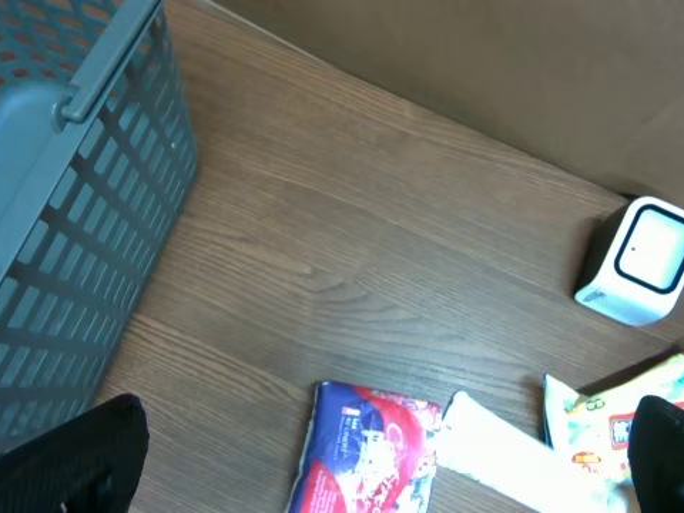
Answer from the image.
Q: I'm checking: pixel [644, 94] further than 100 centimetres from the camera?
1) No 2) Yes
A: 1) No
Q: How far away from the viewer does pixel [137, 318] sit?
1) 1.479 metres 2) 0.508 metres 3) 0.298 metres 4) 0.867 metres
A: 2) 0.508 metres
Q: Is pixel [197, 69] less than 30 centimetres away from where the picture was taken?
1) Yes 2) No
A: 2) No
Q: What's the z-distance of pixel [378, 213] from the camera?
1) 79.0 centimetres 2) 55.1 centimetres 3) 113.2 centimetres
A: 2) 55.1 centimetres
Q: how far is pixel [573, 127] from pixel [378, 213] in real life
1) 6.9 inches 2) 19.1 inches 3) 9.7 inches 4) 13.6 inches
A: 3) 9.7 inches
